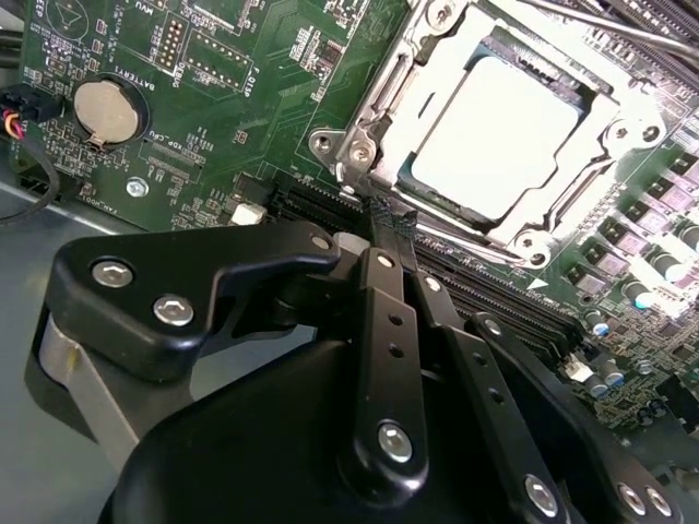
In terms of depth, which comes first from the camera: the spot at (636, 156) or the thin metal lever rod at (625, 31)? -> the thin metal lever rod at (625, 31)
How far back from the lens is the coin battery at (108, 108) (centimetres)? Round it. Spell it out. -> fourteen centimetres
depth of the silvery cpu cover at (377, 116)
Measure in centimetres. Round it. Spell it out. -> fourteen centimetres
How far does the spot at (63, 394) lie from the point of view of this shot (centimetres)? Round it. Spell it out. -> eight centimetres
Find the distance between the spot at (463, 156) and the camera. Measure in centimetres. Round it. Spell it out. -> fourteen centimetres
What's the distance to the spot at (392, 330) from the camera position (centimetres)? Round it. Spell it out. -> nine centimetres
